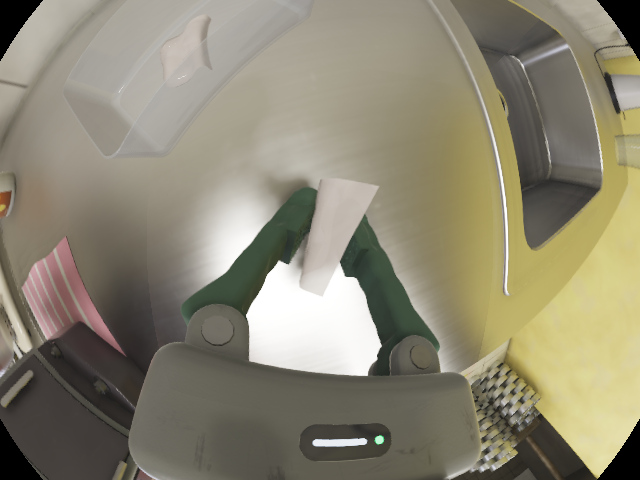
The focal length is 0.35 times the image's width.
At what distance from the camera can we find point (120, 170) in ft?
0.402

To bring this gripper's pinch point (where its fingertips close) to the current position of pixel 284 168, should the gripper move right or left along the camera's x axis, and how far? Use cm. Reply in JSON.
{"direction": "left", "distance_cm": 2.6}

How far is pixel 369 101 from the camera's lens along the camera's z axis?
5.21 inches

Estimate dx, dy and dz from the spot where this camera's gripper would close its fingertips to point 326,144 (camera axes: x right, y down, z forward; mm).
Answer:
(2, -47, 3)

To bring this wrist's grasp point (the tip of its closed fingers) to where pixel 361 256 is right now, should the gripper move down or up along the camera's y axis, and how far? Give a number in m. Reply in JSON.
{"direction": "down", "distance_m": 0.025}

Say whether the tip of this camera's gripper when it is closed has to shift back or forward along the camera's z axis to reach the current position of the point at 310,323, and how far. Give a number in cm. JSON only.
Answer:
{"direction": "forward", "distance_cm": 3.2}

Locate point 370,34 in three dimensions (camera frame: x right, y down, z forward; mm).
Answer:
(40, -162, 117)

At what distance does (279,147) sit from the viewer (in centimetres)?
13.5

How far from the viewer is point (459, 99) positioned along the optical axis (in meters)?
0.135

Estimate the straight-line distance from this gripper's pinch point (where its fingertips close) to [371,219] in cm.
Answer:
3.8

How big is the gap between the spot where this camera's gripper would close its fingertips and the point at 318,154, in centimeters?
4.0

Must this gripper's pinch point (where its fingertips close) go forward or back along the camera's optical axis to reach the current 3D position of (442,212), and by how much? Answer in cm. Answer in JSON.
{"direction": "forward", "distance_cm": 2.2}

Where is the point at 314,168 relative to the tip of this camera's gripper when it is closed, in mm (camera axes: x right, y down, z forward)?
(-6, -30, 6)

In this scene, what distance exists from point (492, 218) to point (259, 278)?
206 mm

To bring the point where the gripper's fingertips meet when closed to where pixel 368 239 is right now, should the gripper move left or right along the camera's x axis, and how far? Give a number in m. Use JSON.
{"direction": "right", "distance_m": 0.021}

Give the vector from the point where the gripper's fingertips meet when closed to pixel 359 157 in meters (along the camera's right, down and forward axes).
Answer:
(0.024, -0.039, 0.007)

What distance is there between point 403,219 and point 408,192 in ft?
0.067

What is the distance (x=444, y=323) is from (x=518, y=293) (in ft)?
0.418

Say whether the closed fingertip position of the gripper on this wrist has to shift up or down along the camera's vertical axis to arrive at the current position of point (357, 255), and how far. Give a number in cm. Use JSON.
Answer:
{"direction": "down", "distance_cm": 2.4}

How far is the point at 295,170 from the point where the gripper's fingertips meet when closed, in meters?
0.035
